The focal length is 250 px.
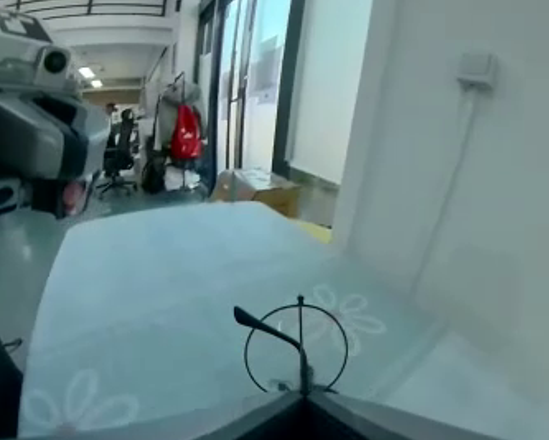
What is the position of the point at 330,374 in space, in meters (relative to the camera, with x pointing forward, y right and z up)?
(0.246, 0.062, -0.179)

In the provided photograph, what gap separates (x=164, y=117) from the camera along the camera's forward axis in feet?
9.430

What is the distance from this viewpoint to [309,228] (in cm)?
122.1

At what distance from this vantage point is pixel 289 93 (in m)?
1.665

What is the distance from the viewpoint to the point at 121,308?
1.094 ft

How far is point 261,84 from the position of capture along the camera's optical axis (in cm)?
200.8

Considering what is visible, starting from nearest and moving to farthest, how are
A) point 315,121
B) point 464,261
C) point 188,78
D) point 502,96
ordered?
point 502,96, point 464,261, point 315,121, point 188,78

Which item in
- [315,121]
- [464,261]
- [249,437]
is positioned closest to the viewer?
[249,437]

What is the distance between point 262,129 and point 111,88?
4.376 meters

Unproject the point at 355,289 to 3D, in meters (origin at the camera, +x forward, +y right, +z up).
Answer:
(0.416, 0.145, -0.122)

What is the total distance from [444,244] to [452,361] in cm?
38.9

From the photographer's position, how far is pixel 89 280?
1.289ft

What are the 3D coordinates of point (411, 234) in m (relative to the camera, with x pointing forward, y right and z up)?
(0.646, 0.390, -0.032)

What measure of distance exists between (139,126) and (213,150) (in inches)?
92.29

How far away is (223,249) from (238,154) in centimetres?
209.8

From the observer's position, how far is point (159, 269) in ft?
1.448

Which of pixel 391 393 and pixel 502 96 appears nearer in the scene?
pixel 391 393

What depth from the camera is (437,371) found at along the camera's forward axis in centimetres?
24.0

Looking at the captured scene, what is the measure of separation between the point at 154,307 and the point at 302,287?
0.242 m

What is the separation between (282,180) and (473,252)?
1.107 m

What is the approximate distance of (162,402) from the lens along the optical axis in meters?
0.204

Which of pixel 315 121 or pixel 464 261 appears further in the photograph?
pixel 315 121

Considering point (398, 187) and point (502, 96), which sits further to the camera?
point (398, 187)
